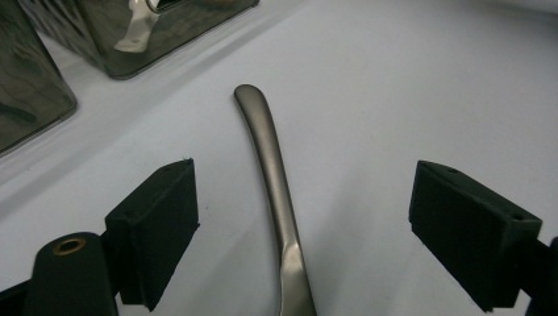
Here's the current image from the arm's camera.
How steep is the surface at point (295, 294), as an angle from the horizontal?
approximately 1 deg
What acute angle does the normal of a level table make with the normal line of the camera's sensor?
approximately 36 deg
